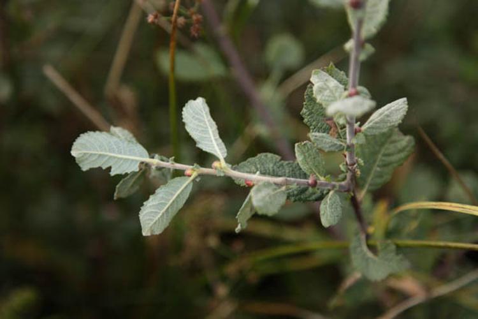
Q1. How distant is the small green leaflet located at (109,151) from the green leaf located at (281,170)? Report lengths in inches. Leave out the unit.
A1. 2.1

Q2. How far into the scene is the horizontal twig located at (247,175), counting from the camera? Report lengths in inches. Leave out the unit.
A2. 9.8

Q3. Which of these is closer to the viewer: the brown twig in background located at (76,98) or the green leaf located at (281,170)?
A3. green leaf

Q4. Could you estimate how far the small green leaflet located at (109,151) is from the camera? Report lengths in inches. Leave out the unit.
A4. 10.2

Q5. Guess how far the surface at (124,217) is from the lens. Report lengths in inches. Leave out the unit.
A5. 17.5

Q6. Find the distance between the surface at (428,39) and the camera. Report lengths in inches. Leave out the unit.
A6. 21.0

